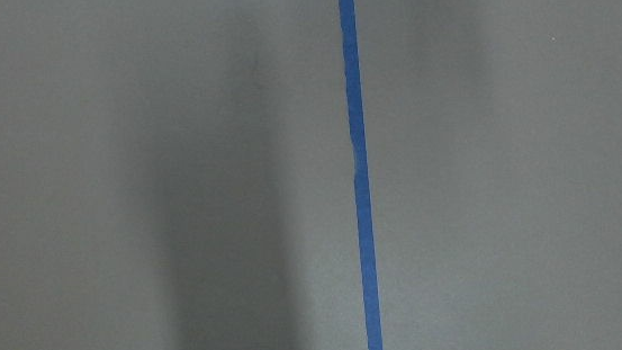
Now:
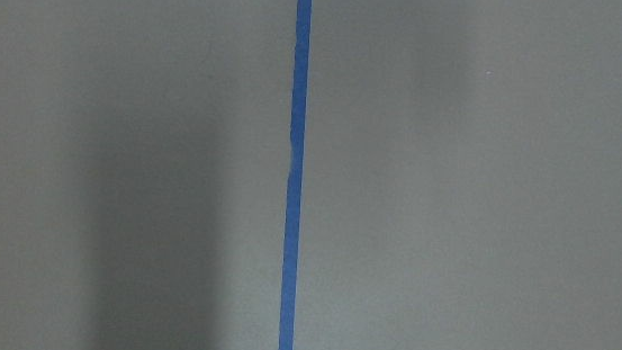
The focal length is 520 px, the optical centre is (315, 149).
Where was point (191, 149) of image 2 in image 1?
[252, 162]
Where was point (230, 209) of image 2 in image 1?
[299, 219]
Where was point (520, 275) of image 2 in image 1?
[616, 249]
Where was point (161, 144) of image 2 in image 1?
[222, 162]
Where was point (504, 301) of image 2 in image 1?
[602, 278]
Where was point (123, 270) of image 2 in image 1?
[202, 292]
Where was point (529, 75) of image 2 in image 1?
[598, 35]
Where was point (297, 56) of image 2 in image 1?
[346, 53]
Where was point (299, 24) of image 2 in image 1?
[344, 18]
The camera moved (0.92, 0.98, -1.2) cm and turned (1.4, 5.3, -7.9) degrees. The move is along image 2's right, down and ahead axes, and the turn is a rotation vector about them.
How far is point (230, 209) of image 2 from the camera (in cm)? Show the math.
In image 1: (299, 219)
Lens distortion: small
With the camera's turn undone = (299, 219) rotated by (-1.4, -5.3, 7.9) degrees = (240, 226)
Shift in y = 226 − 209 = 17 px
Pixels from centre = 226 − 149 = 77 px
Depth = (focal length × move down − pixels from centre × move ahead) ÷ shift = (520 × 0.98 − 77 × (-1.2)) ÷ 17 = (509.6 − (-92.4)) ÷ 17 = 602 ÷ 17 = 35.4 cm
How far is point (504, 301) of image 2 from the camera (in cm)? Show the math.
In image 1: (602, 278)
Lens distortion: small
With the camera's turn undone = (602, 278) rotated by (-1.4, -5.3, 7.9) degrees = (524, 319)
Shift in x = 524 − 504 = 20 px
Pixels from centre = 524 − 315 = 209 px
Depth = (focal length × move right − pixels from centre × move ahead) ÷ shift = (520 × 0.92 − 209 × (-1.2)) ÷ 20 = (478.4 − (-250.8)) ÷ 20 = 729.2 ÷ 20 = 36.5 cm
